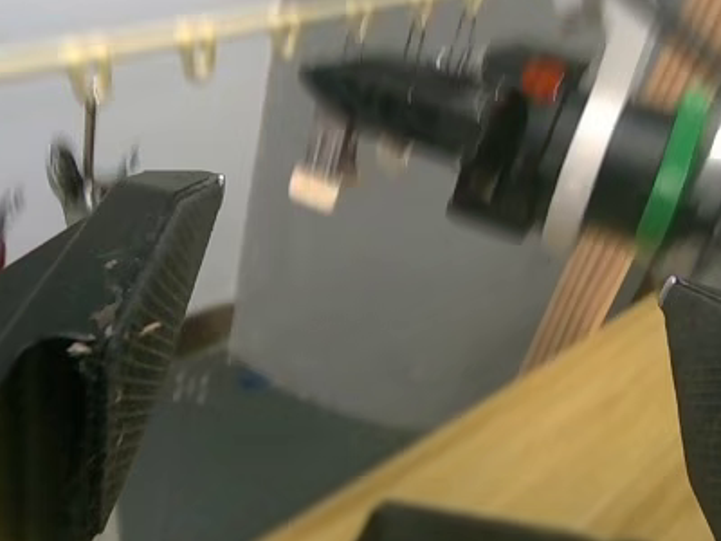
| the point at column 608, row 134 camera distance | 21.2 cm. |
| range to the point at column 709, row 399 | 9.0 cm. |
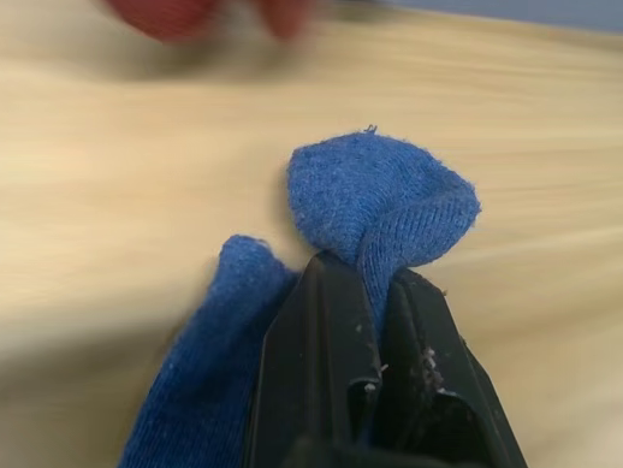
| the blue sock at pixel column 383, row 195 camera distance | 10.3 cm. |
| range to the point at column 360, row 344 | 6.6 cm. |
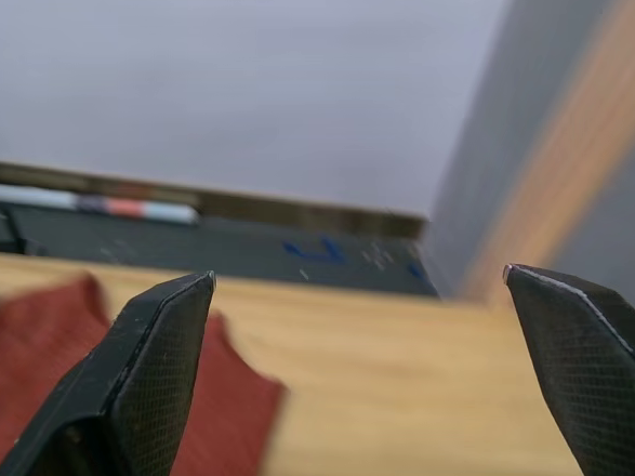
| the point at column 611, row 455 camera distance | 6.6 cm. |
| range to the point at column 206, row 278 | 9.6 cm. |
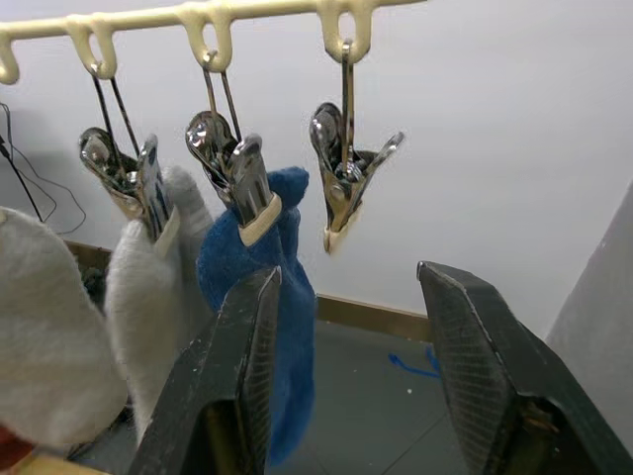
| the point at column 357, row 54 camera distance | 15.2 cm. |
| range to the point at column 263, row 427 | 7.5 cm. |
